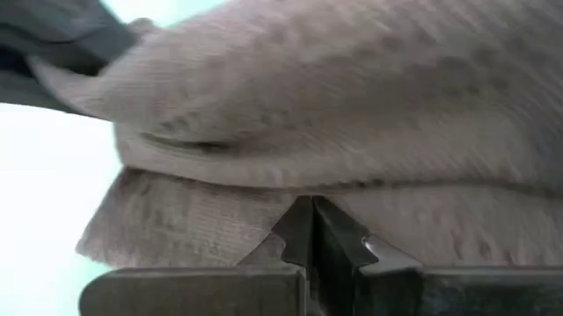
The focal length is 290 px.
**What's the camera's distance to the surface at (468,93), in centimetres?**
I'd estimate 8.6 centimetres.

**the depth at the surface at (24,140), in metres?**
Its depth is about 0.252 metres.

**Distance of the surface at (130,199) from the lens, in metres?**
0.124 metres or so.

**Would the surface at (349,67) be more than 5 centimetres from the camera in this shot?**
Yes

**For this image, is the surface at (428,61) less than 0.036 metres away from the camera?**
No

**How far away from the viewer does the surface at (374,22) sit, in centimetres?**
The depth is 7.8 centimetres.

